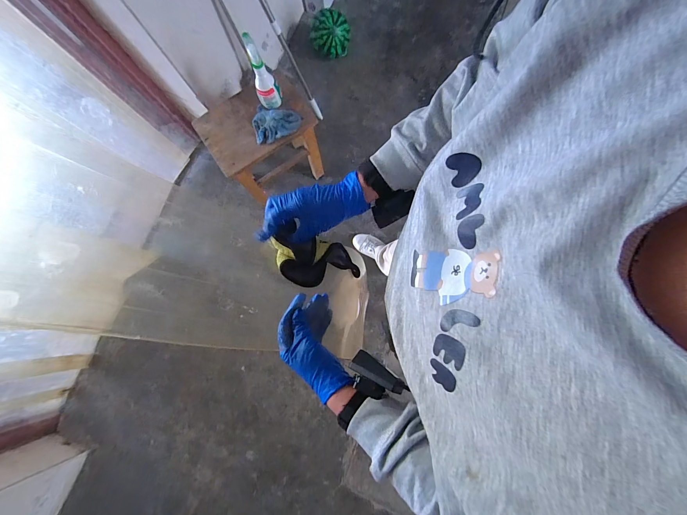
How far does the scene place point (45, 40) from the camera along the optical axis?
0.804 meters

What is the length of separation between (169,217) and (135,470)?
1.018 m

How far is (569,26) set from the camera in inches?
6.17

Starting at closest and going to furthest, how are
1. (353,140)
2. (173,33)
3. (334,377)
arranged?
(334,377) < (173,33) < (353,140)

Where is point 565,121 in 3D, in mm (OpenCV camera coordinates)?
(129, -79, 170)

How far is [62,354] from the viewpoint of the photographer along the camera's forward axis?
1116mm

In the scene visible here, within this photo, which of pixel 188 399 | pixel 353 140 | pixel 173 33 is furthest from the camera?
pixel 353 140

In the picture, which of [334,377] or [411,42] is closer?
[334,377]

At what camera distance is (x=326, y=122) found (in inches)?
55.93

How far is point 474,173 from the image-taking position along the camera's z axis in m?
0.221

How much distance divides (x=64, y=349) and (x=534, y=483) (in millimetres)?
1529

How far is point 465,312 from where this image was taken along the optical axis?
0.211 metres

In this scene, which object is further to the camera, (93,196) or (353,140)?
(353,140)

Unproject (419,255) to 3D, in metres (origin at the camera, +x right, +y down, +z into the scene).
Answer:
(0.064, -0.002, 0.249)

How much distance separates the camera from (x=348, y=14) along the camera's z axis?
1.483 metres

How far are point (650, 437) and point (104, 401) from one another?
1.639 meters

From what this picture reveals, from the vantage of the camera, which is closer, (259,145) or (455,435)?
(455,435)

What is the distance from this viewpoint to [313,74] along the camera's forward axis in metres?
1.498

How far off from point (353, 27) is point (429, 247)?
1.695 meters

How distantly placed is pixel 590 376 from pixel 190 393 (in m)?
1.389

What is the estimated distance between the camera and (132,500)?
1134mm

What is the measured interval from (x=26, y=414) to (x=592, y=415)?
66.30 inches

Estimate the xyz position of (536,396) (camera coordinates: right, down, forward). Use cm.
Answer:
(10.9, 7.8, 16.5)
